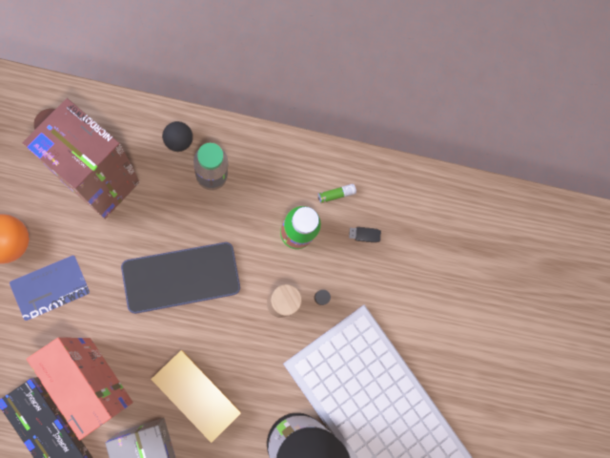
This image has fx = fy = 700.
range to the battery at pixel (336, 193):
0.935 m.
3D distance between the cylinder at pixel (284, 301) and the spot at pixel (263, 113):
1.030 m.
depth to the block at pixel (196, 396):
0.859 m.
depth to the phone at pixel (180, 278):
0.900 m.
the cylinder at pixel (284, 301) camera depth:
0.829 m.
